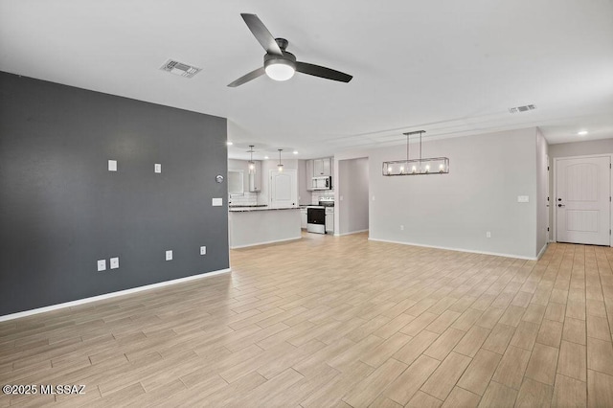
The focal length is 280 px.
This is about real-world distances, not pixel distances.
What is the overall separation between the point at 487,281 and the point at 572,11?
3.44m

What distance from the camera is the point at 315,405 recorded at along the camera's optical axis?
1.75 meters

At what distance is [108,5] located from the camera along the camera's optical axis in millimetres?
1938

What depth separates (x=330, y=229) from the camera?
373 inches

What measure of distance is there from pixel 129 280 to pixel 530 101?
601 cm

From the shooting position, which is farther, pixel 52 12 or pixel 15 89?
pixel 15 89

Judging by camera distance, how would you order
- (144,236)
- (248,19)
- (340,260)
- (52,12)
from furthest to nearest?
(340,260)
(144,236)
(52,12)
(248,19)

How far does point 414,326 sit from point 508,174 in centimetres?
457

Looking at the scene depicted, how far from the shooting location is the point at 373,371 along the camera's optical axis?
210 centimetres

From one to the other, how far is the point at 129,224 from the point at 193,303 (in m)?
1.42

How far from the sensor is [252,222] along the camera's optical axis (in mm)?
7371

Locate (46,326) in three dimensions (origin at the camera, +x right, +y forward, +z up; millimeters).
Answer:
(-2657, 2896, -1248)

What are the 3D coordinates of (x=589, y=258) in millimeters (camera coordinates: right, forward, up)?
(5577, 5586, -1066)

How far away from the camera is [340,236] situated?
8859 mm

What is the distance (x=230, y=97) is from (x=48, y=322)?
3.26m

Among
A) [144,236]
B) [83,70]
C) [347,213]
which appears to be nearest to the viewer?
[83,70]

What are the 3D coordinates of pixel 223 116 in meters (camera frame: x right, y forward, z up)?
(-1.37, 4.68, 1.45)

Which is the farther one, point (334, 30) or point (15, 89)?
point (15, 89)

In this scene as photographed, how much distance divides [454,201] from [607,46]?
4.26 m

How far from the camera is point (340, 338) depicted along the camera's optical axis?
2.57 metres

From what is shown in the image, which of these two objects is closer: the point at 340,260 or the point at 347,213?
the point at 340,260

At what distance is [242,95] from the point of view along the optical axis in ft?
12.1

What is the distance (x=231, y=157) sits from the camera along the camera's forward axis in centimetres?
977
